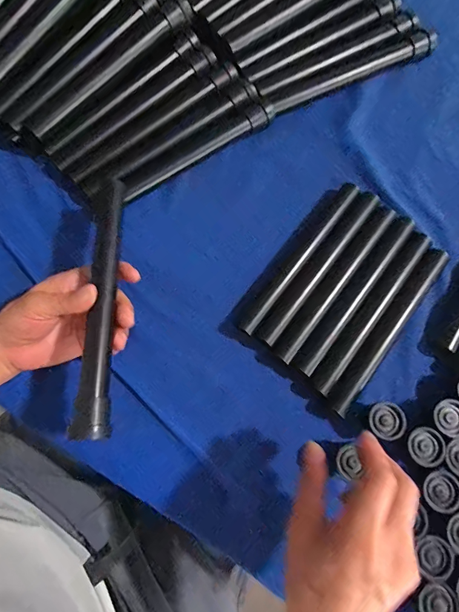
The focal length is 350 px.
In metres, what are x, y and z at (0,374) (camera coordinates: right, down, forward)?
(-0.219, 0.065, 0.340)

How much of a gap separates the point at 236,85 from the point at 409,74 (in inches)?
9.17

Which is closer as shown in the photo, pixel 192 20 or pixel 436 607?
pixel 436 607

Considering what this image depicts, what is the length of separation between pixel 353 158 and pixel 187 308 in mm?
278

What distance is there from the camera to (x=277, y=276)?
1.321ft

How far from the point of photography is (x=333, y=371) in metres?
0.37

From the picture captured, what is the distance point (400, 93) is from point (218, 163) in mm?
261

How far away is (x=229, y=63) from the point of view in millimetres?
449

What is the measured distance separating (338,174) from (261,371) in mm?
258

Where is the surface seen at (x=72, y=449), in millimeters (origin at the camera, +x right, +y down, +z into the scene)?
(-170, 156, 385)

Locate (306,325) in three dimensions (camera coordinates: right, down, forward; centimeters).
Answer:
(8.3, 2.1, 38.2)

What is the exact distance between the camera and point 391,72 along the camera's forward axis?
46.8 cm

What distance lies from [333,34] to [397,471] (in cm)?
52.7

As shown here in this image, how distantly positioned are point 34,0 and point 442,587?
0.73 m

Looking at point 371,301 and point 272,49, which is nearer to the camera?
point 371,301

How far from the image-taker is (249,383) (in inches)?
15.24

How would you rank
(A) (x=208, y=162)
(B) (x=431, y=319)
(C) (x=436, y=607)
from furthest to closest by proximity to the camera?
(A) (x=208, y=162) > (B) (x=431, y=319) > (C) (x=436, y=607)

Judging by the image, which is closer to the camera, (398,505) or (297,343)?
(398,505)

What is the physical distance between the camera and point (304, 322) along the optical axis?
0.38 meters

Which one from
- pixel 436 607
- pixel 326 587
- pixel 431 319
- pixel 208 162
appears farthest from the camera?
pixel 208 162

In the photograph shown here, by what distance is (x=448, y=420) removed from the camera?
1.142 ft

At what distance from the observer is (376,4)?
480mm

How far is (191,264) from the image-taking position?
0.41 meters
